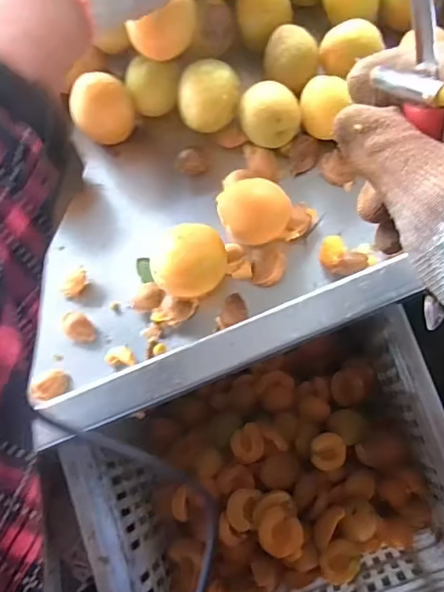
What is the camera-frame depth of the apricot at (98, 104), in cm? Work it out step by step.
Edges: (102, 71), (102, 146)
Actual span parallel to the image plane ≈ 5.5 cm
Span in pixels = 146 - 71 = 75 px
Focal length ≈ 500 px
Depth = focal length * actual span / span in pixels = 500 * 5.5 / 75 = 36.7 cm
